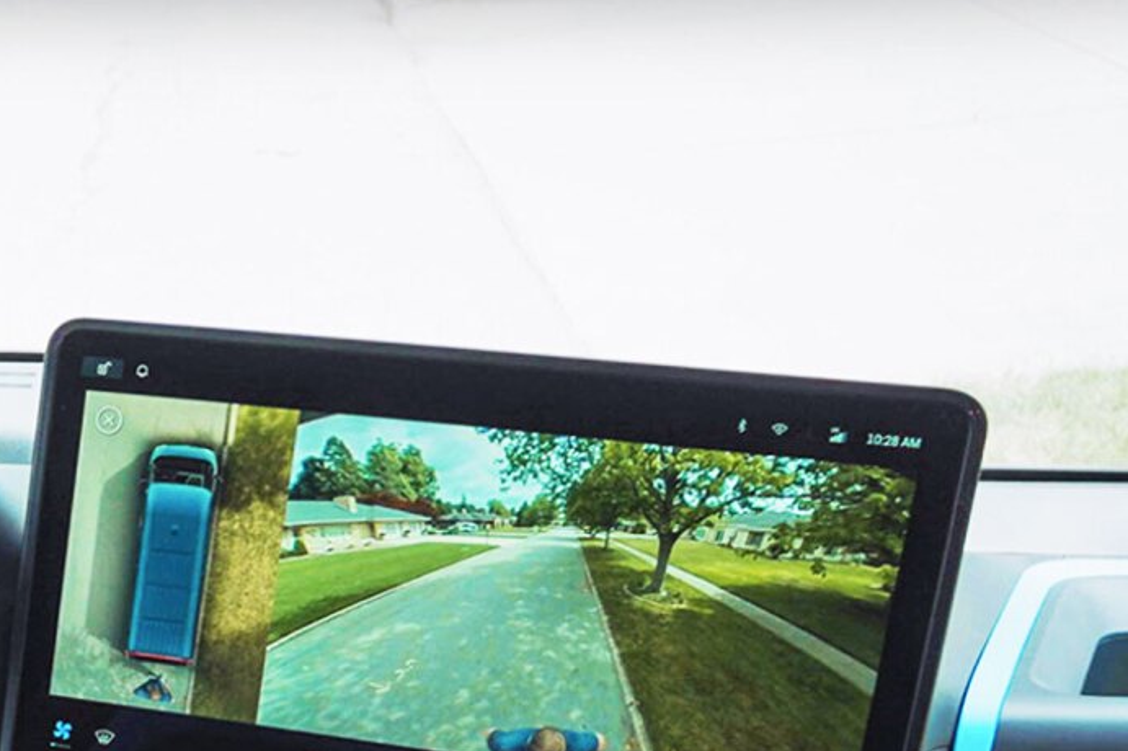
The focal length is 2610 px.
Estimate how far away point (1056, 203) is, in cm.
128.2
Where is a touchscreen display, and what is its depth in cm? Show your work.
Pixel: (488, 616)
Edges: (41, 573), (914, 650)
Apparent size = √((914 − 41)² + (650 − 573)²) = 876 px
Actual size ≈ 36.7 cm
Depth = focal length × actual size ÷ apparent size = 2610 × 36.7 ÷ 876 = 109.3 cm
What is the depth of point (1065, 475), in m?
1.269
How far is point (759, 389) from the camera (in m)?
1.040
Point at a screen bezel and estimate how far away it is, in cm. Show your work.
Pixel: (546, 413)
Edges: (30, 552), (937, 637)
Apparent size = √((937 − 30)² + (637 − 552)²) = 911 px
Actual size ≈ 37.8 cm
Depth = focal length × actual size ÷ apparent size = 2610 × 37.8 ÷ 911 = 108.3 cm
